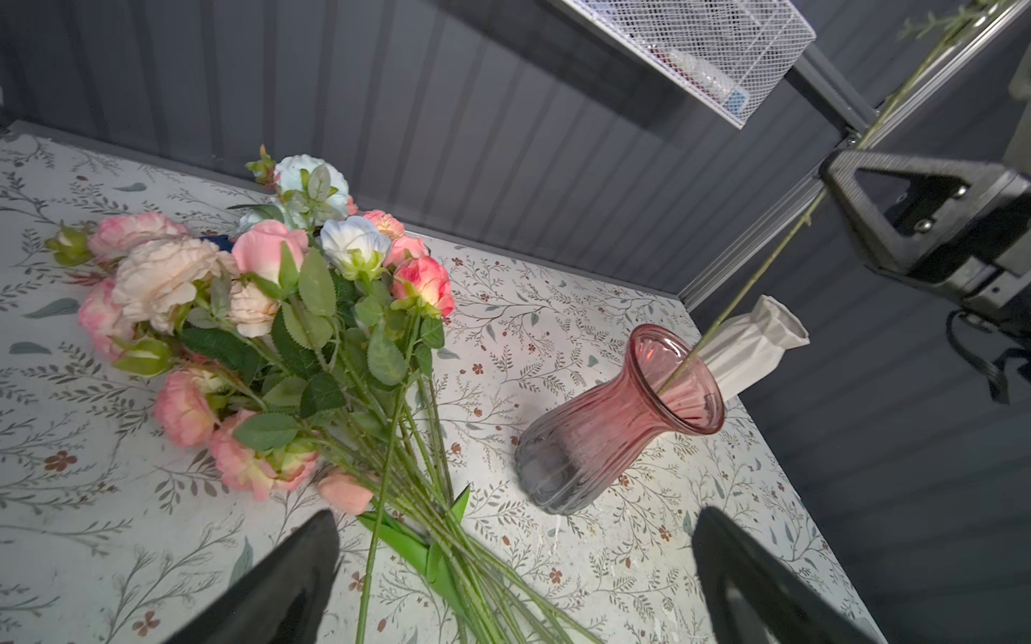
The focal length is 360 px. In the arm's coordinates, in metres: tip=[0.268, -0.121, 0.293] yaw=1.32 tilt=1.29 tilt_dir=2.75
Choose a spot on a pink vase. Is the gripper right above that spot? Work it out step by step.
Pink vase: pixel (585, 441)
Going straight down, the gripper lands: below the picture
Offset right in the picture ~ 0.154 m
Offset up in the picture ~ 0.136 m
Picture right, in the arm's axes = (cos(yaw), sin(yaw)) = (cos(1.32), sin(1.32)) = (0.248, 0.969)
Picture up, in the arm's axes = (-sin(yaw), cos(yaw)) = (-0.969, 0.248)
Move = offset right * picture right + offset up * picture up = 0.154 * (0.248, 0.969) + 0.136 * (-0.969, 0.248) = (-0.094, 0.183) m
Goal = tip + move = (0.268, -0.121) + (-0.094, 0.183) = (0.174, 0.062) m
Length of the move = sqrt((-0.094)**2 + 0.183**2) = 0.206 m
Lined up (within 0.02 m)? 0.206 >= 0.02, so no
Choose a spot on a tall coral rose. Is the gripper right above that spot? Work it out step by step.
Tall coral rose: pixel (420, 289)
Going straight down, the gripper lands: below the picture
Offset right in the picture ~ -0.023 m
Offset up in the picture ~ 0.285 m
Picture right, in the arm's axes = (cos(yaw), sin(yaw)) = (cos(1.32), sin(1.32)) = (0.248, 0.969)
Picture up, in the arm's axes = (-sin(yaw), cos(yaw)) = (-0.969, 0.248)
Move = offset right * picture right + offset up * picture up = -0.023 * (0.248, 0.969) + 0.285 * (-0.969, 0.248) = (-0.282, 0.048) m
Goal = tip + move = (0.268, -0.121) + (-0.282, 0.048) = (-0.014, -0.073) m
Length of the move = sqrt((-0.282)**2 + 0.048**2) = 0.286 m
Lined up (within 0.02 m)? 0.286 >= 0.02, so no
